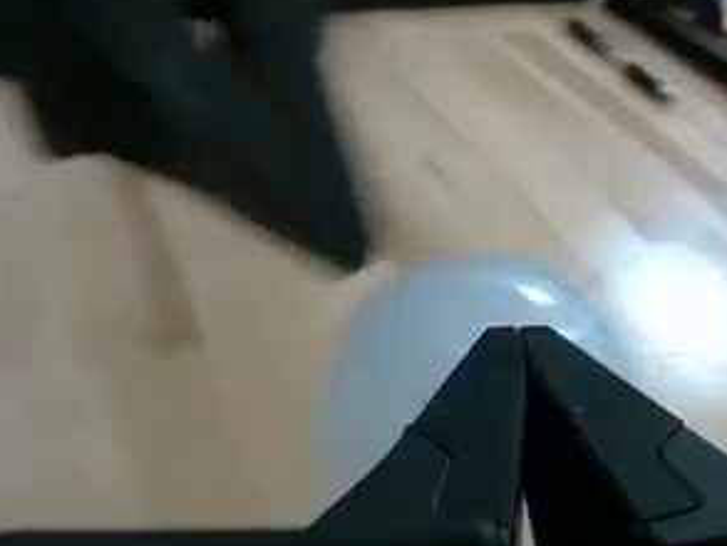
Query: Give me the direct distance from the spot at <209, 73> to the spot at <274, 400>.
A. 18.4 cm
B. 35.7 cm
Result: A. 18.4 cm
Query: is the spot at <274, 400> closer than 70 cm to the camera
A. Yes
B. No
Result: A. Yes
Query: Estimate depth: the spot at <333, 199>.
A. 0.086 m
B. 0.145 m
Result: B. 0.145 m
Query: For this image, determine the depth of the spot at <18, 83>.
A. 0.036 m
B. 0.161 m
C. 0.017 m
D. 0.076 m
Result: B. 0.161 m
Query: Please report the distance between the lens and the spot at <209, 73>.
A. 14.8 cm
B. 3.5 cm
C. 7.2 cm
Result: A. 14.8 cm
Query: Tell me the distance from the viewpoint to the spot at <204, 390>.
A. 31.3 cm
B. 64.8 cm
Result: A. 31.3 cm
